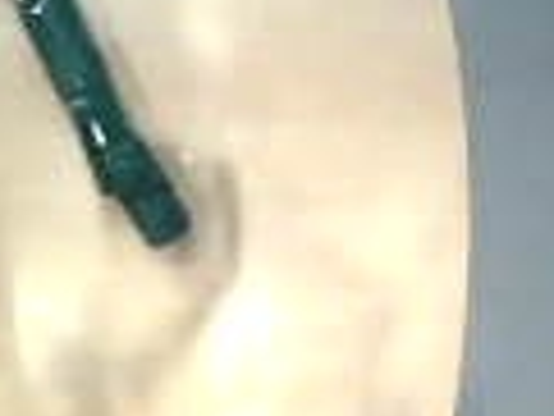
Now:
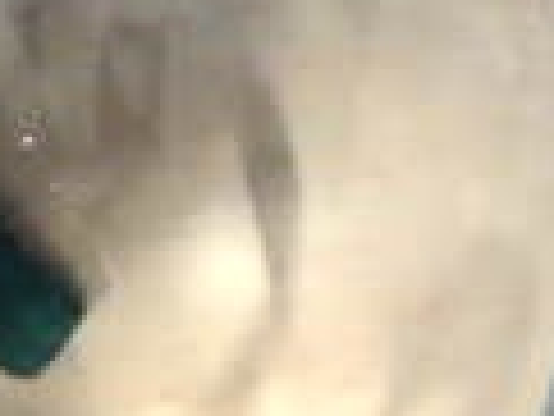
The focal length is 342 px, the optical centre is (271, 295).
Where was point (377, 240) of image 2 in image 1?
[325, 239]
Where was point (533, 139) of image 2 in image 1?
[427, 207]
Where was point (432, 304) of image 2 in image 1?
[354, 282]
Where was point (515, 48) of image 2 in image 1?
[421, 157]
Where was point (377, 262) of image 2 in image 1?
[324, 250]
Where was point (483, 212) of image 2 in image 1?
[387, 240]
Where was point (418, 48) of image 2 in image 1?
[359, 155]
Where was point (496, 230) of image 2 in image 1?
[397, 252]
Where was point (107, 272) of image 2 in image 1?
[206, 220]
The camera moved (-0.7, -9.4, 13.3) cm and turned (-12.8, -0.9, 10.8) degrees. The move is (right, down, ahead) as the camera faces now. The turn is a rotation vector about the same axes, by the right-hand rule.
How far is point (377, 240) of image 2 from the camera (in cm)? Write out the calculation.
Same point in image 1: (325, 239)
Lens distortion: small
Without the rotation = (325, 239) rotated by (12.8, 0.9, -10.8) degrees = (315, 146)
Parallax in y = 146 - 240 = -94 px
Pixels from centre = 146 - 295 = -149 px
Depth = (focal length * move down - pixels from centre * move ahead) / parallax = (342 * (-9.4) - (-149) * 13.3) / (-94) = (-3214.8 - (-1981.7)) / (-94) = -1233.1 / (-94) = 13.1 cm
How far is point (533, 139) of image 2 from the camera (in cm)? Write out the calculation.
Same point in image 1: (427, 207)
Lens distortion: too large to triangulate
Depth by eye: about 14.1 cm
